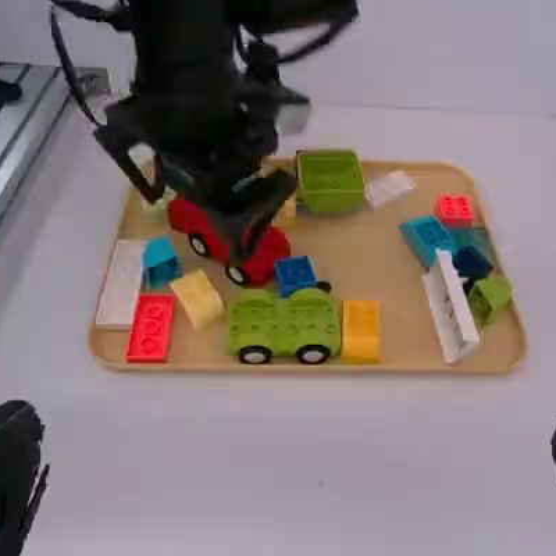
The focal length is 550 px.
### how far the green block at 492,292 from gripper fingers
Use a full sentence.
Right now, the green block at 492,292 is 0.427 m from the gripper tips.

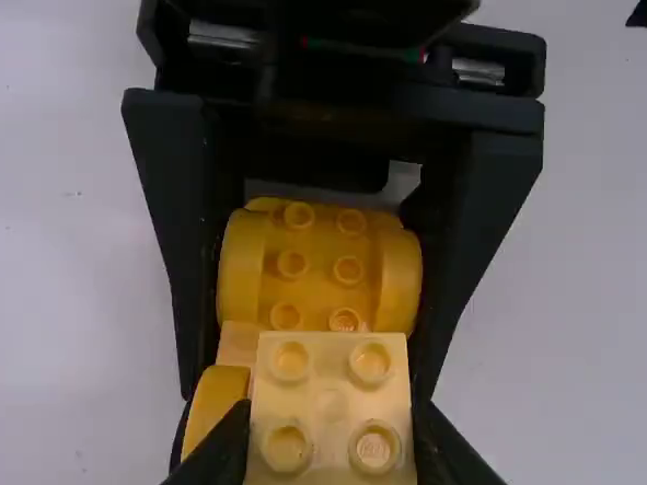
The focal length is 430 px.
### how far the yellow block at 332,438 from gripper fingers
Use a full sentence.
Right now, the yellow block at 332,438 is 0.012 m from the gripper tips.

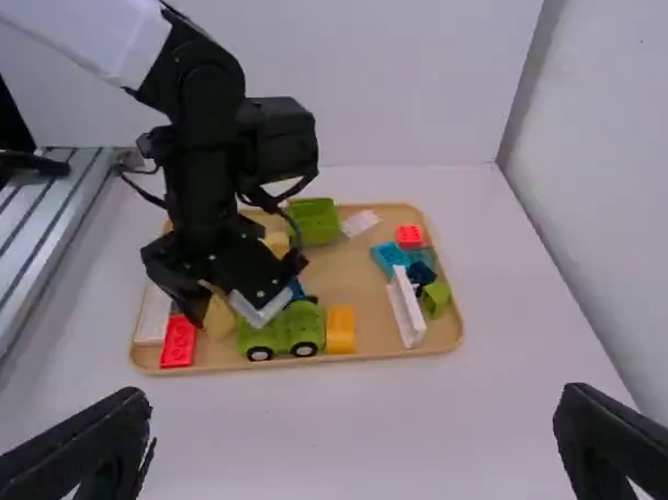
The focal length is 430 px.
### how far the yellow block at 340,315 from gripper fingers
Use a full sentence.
Right now, the yellow block at 340,315 is 0.407 m from the gripper tips.

